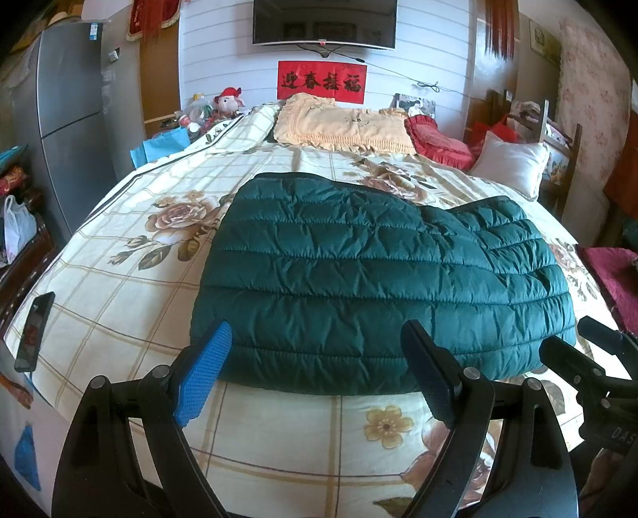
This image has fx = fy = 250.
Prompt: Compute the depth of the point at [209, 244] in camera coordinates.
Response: Roughly 366 millimetres from the viewpoint.

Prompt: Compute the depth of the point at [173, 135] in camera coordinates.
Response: Roughly 851 millimetres from the viewpoint.

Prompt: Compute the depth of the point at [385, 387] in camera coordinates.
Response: Roughly 170 millimetres from the viewpoint.

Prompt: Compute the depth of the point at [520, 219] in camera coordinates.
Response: Roughly 280 millimetres from the viewpoint.

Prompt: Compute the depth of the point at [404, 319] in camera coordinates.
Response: Roughly 172 millimetres from the viewpoint.

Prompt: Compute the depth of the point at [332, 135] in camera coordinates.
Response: Roughly 1006 millimetres from the viewpoint.

